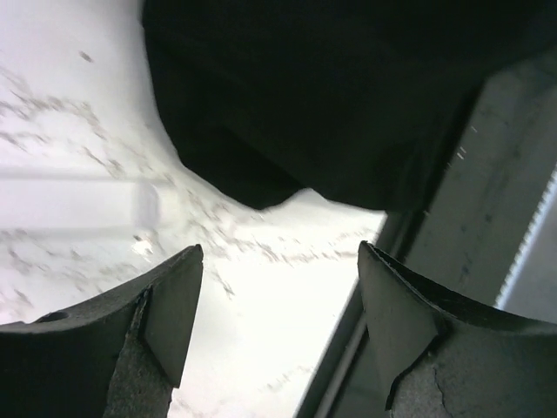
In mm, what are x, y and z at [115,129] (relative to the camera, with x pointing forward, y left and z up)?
(214, 106, 51)

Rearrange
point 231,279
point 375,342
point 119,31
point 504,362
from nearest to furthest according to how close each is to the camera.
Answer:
point 504,362 → point 375,342 → point 119,31 → point 231,279

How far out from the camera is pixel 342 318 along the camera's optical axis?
0.28 metres

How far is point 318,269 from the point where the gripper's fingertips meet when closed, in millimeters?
127

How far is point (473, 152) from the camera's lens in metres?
0.30

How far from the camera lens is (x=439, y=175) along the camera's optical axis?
29.2 centimetres

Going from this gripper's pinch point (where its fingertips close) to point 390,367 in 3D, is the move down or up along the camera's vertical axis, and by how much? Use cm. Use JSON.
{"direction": "down", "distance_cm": 3.0}

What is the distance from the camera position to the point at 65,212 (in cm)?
19.6

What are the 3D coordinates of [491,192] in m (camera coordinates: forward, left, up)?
(0.305, -0.187, 0.016)

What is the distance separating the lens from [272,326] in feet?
0.87

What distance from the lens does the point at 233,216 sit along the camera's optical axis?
244 millimetres

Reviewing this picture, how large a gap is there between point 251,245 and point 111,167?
10.6 cm

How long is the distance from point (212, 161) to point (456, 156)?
21.0 centimetres

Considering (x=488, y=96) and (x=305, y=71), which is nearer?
(x=305, y=71)

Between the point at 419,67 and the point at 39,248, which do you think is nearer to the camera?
the point at 419,67

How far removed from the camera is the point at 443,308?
0.08 m

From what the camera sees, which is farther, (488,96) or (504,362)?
(488,96)

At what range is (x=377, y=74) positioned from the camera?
18.5cm

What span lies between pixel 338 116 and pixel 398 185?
0.283 ft

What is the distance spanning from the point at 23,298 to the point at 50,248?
0.04 metres

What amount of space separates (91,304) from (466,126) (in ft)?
1.01

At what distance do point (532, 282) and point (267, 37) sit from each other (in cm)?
34.1

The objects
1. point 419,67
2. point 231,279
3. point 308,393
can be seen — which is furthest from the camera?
point 308,393

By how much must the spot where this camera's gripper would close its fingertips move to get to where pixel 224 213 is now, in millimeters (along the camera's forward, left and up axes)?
(92, 40, 16)

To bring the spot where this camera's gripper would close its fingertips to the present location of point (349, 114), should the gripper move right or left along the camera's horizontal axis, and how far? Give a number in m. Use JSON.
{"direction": "right", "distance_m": 0.040}

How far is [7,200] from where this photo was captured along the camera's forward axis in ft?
0.62

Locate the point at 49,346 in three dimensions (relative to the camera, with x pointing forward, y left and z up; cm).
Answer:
(5.3, 3.7, -2.1)
